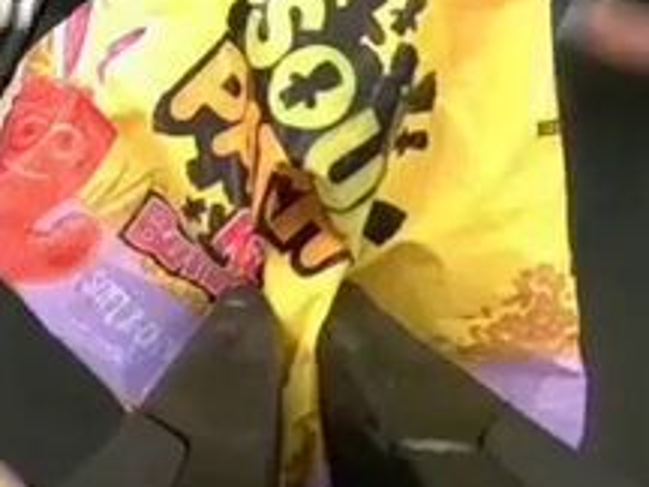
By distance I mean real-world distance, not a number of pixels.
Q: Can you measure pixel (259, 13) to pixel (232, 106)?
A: 11 millimeters
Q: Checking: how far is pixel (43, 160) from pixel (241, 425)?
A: 55 millimeters
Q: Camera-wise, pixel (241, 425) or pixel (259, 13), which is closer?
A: pixel (241, 425)
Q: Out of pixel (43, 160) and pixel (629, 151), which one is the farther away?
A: pixel (629, 151)
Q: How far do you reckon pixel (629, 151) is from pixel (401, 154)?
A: 396 millimeters
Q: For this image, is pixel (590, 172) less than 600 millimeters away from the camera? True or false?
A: true
